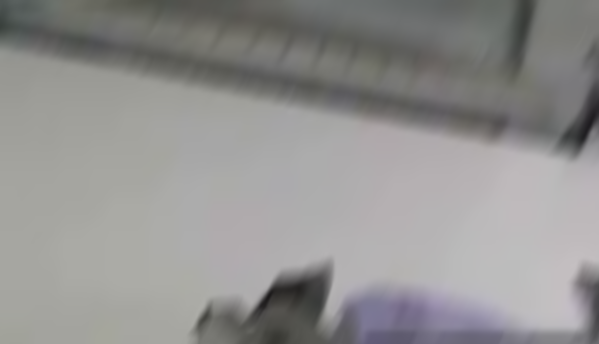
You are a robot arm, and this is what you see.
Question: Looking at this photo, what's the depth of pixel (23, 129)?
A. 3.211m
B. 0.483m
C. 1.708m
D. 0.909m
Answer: B

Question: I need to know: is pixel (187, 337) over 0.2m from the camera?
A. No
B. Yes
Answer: B

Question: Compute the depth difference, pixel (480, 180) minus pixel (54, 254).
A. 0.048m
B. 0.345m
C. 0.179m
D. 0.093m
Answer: C

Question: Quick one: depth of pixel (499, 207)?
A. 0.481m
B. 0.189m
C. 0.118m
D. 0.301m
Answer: A

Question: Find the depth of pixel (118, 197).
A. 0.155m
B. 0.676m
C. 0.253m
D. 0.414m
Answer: D

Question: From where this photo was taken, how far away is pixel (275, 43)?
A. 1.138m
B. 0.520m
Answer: A

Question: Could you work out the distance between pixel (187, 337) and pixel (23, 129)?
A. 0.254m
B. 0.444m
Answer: A

